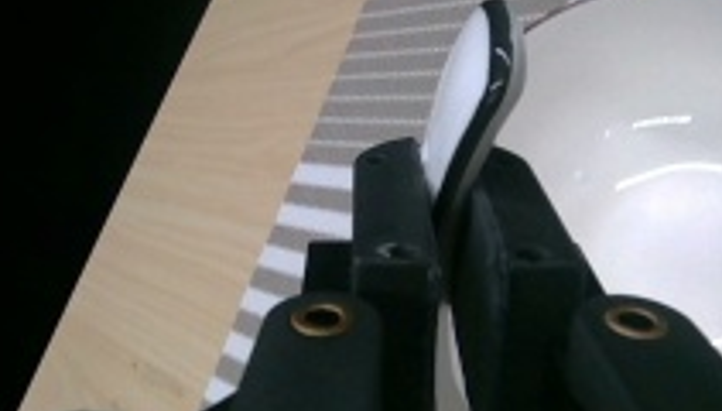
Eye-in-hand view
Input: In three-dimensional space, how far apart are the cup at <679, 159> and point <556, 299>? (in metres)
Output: 0.156 m.
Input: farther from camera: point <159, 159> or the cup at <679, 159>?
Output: Point <159, 159>.
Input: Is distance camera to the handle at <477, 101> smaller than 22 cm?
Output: Yes.
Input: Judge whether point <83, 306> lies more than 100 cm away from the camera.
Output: No.
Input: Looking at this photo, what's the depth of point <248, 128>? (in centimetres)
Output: 43.8 cm.
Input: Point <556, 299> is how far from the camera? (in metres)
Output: 0.074 m.
